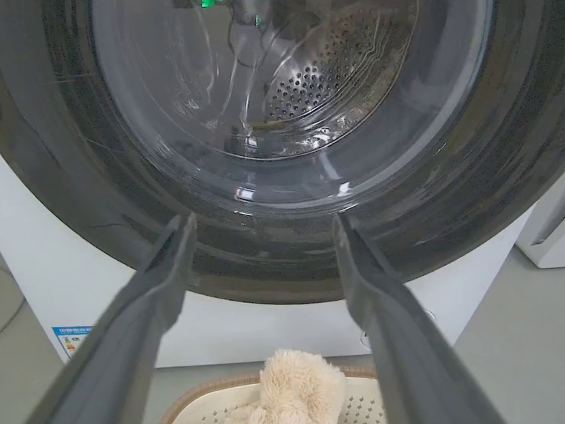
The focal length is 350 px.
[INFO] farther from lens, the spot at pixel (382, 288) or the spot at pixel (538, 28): the spot at pixel (538, 28)
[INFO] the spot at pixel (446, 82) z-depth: 0.31 metres
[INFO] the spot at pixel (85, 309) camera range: 0.43 metres
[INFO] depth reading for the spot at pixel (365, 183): 0.37 metres
